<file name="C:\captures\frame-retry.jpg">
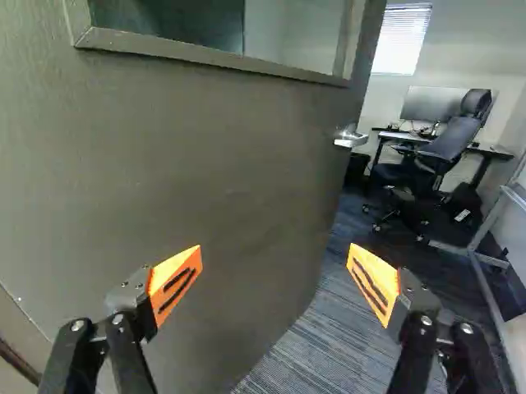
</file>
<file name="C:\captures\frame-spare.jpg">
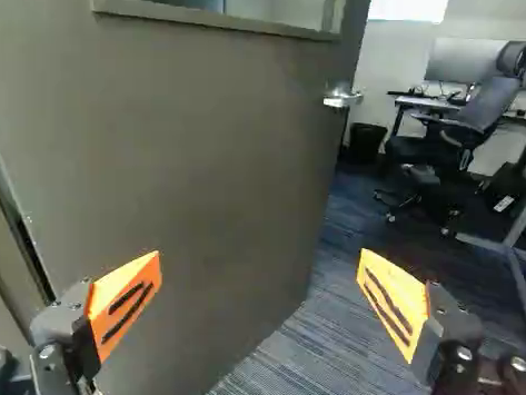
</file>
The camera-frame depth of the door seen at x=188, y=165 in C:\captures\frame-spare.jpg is 54 centimeters.
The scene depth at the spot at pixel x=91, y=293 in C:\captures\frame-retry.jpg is 29 centimeters.
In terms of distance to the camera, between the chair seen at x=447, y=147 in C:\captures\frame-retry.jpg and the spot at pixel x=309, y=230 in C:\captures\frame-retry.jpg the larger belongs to the chair seen at x=447, y=147 in C:\captures\frame-retry.jpg.
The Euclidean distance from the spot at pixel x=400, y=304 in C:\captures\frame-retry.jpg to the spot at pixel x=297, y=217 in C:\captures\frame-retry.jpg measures 58 centimeters.
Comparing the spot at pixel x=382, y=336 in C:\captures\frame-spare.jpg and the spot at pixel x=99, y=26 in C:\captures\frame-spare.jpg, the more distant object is the spot at pixel x=382, y=336 in C:\captures\frame-spare.jpg.
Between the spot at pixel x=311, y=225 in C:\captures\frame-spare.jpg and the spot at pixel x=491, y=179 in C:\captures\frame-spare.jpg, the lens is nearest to the spot at pixel x=311, y=225 in C:\captures\frame-spare.jpg.
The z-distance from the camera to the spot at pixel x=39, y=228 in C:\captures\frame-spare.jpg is 38 centimeters.
